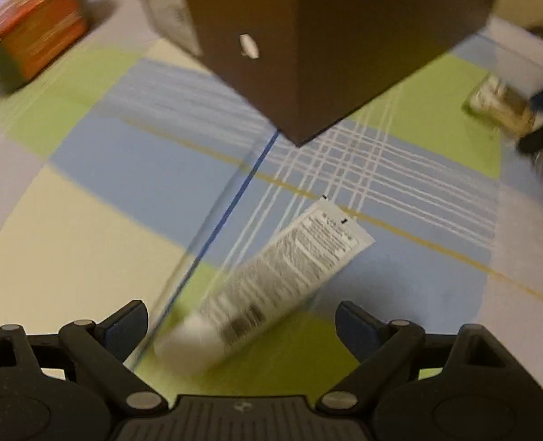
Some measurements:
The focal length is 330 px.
<question>Tell me how far into the scene the point at [229, 82] sits, measured from the camera. Round it.</question>
<answer>26 cm</answer>
<question>nearer the camera? the point at [192, 71] or the point at [444, 126]</question>
<answer>the point at [444, 126]</answer>
<question>How much extra distance from the camera does the point at [138, 162] have compared with the point at [190, 270]? Round it.</question>
<answer>4 cm</answer>
<question>Which object has the greater depth, the point at [49, 128] or the point at [361, 297]?</question>
<answer>the point at [49, 128]</answer>
<question>Say how far the point at [190, 270] is from the point at [138, 162]. Round it.</question>
<answer>10 cm</answer>
